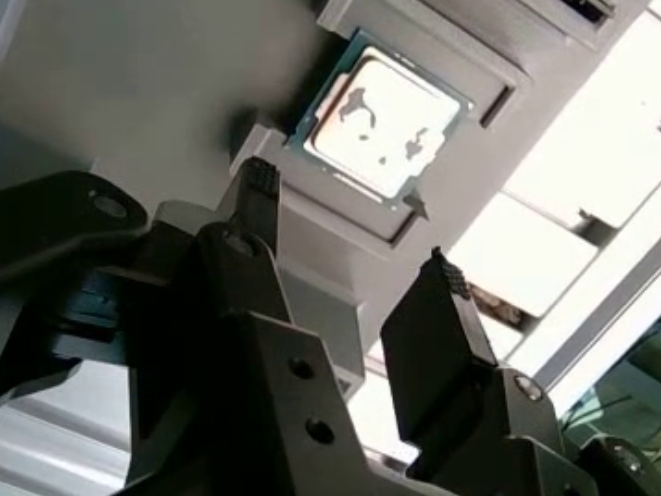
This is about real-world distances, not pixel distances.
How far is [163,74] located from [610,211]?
0.476 feet

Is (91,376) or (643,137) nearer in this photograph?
(643,137)

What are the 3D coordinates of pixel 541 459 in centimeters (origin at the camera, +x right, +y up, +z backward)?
(2.9, -2.9, -9.8)

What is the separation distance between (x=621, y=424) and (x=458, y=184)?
130.6 cm

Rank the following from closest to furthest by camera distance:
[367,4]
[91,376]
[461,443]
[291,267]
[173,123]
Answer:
[461,443], [367,4], [173,123], [291,267], [91,376]

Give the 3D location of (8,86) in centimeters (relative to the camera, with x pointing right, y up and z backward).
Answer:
(-8.9, 4.5, -20.3)

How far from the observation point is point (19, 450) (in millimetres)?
275

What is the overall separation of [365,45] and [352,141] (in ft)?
0.08

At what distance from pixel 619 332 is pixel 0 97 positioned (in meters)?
0.21

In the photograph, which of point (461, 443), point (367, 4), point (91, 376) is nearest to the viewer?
point (461, 443)

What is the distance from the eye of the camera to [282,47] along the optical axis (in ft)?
0.66

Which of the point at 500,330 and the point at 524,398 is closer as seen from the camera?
the point at 524,398

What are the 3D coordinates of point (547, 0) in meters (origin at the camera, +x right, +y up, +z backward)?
(0.051, 0.058, -0.177)

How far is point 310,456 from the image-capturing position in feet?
0.25

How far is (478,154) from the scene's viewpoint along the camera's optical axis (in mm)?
220

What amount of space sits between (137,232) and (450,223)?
138 mm

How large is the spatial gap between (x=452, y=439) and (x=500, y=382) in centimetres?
1.2

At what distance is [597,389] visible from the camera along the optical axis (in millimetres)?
1304

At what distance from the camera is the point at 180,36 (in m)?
0.20

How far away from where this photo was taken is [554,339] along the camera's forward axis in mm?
262

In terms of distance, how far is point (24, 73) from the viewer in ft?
0.66

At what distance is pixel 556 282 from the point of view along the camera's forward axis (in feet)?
0.82

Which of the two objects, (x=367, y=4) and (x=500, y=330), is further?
(x=500, y=330)
